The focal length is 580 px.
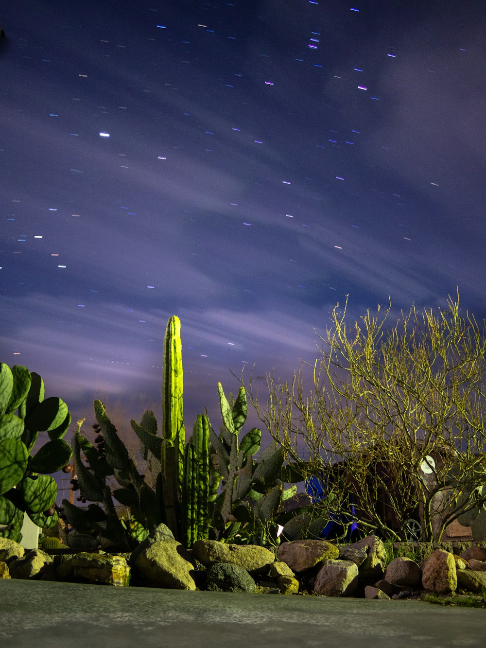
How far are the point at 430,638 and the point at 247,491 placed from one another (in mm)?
4128

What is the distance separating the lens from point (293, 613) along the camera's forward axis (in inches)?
121

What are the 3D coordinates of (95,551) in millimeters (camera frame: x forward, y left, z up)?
(6215, 1583, -2439)

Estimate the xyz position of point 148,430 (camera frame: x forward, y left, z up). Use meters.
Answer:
(7.18, 1.17, -1.32)

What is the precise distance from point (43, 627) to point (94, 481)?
4.27 meters

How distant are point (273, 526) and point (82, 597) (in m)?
3.76

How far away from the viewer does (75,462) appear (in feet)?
21.8

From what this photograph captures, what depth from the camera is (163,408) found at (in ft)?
21.2

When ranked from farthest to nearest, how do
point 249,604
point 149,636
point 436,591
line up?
1. point 436,591
2. point 249,604
3. point 149,636

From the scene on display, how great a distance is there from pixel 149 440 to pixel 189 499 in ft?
2.72

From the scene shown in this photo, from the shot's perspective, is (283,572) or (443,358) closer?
(283,572)

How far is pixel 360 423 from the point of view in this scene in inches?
266

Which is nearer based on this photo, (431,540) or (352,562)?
(352,562)

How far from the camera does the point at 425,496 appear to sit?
6656 millimetres

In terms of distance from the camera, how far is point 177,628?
261 cm

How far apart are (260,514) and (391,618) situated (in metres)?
3.48

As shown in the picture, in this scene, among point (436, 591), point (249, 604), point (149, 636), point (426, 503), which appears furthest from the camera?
point (426, 503)

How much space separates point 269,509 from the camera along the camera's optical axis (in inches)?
246

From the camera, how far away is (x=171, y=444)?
6.29 meters

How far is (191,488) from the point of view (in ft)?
19.9

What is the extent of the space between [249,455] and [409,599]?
2.61m

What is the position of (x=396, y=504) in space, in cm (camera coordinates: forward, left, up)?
(845, -223, -262)

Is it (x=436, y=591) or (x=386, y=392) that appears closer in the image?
(x=436, y=591)
